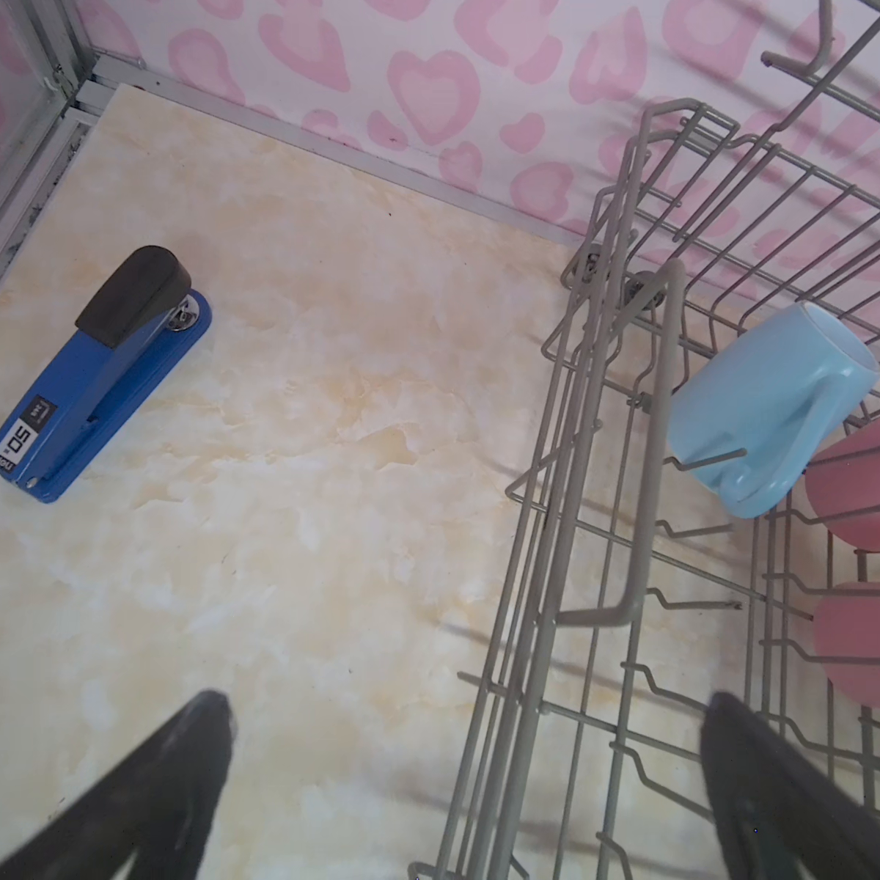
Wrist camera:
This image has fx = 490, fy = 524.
Moving the light-blue mug away from the photo's centre by pulling: which side is the puller on, right or left?
=> right
Should a gripper that must stay clear of the light-blue mug avoid moving right from the blue stapler, as seen by the camera?
=> yes
To hold on to the blue stapler with a single half-width crop, which side should I cut away, right or left?
=> right
